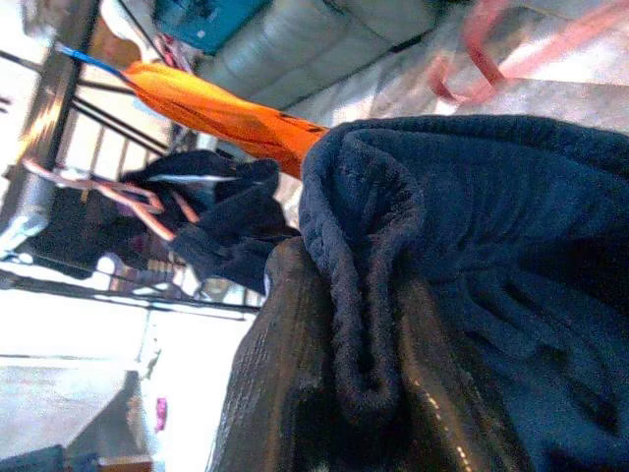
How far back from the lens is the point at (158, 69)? 490 mm
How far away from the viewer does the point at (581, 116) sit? 789 mm
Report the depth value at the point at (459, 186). 102 mm
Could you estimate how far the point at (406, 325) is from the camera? 62 mm
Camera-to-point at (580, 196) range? 111 mm
